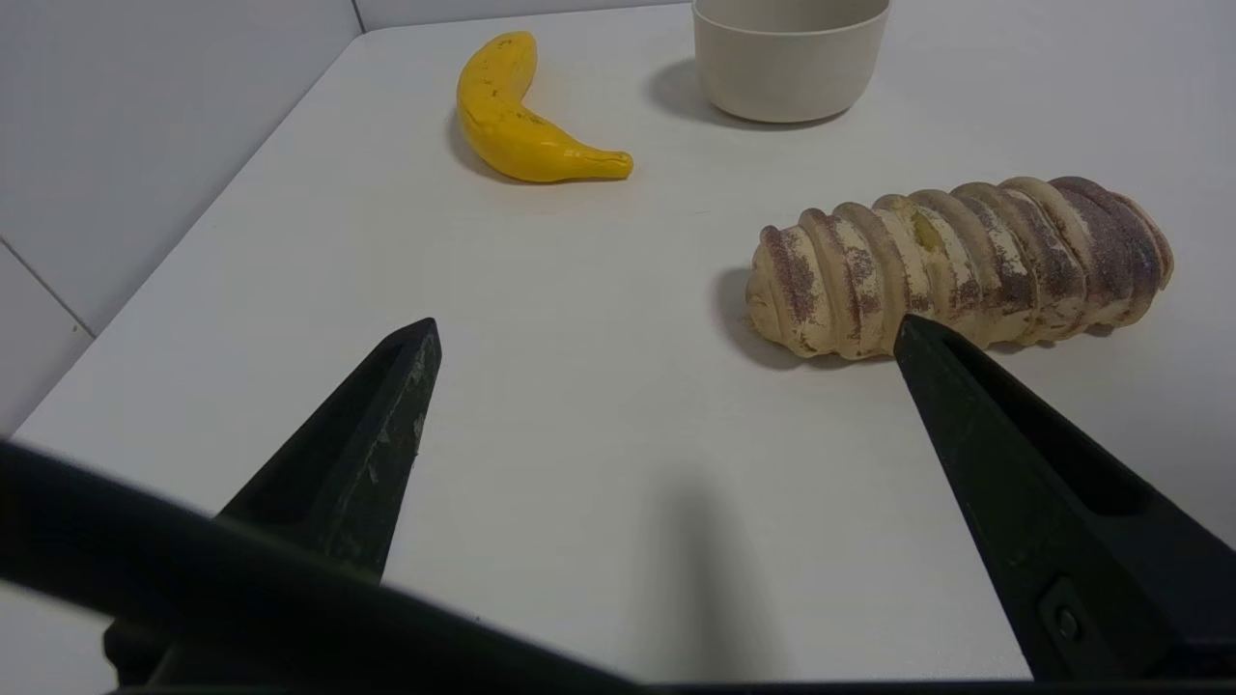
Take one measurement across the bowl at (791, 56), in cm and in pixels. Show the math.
Real size ≈ 10.1 cm
Edges: (696, 61), (876, 61)
Size in the image = 876 − 696 = 180 px
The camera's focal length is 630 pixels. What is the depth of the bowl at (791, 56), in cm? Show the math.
Distance = focal length × real size / size in the image = 630 × 10.1 / 180 = 35.4 cm
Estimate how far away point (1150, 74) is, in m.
0.370
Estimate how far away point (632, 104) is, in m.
0.407
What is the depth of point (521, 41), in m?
0.420
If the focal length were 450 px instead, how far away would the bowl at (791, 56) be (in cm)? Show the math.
Distance = focal length × real size / size in the image = 450 × 10.1 / 180 = 25.2 cm
